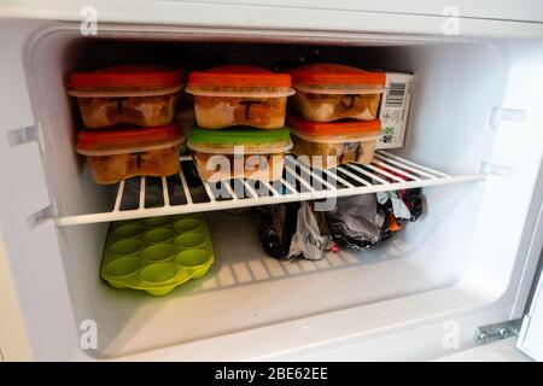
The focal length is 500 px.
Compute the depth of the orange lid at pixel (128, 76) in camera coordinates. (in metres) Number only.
0.65
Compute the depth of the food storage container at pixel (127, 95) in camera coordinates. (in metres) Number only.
0.66
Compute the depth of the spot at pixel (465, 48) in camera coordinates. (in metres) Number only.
0.70
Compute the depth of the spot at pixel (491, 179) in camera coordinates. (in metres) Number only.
0.71
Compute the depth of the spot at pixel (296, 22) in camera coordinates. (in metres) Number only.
0.52
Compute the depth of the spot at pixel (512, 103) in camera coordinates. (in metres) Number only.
0.66
